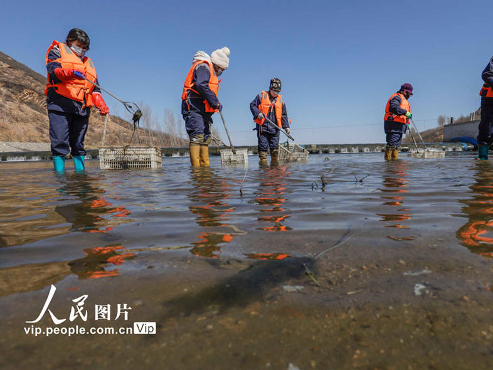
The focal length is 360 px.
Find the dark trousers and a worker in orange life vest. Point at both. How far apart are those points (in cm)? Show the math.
Dark trousers: at (67, 133), depth ≈ 361.0 cm
Worker in orange life vest: at (71, 96), depth ≈ 348.5 cm
Offset across the image ≈ 35.3 cm
Depth offset = 361.0 − 348.5 = 12.5 cm
Distance = √(offset across the image² + depth offset²) = √(35.3² + 12.5²) = 37.4 cm
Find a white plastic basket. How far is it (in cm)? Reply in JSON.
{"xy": [130, 158], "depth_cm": 415.2}
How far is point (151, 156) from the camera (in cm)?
420.8
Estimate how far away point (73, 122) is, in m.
3.740
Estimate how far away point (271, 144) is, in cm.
516.7
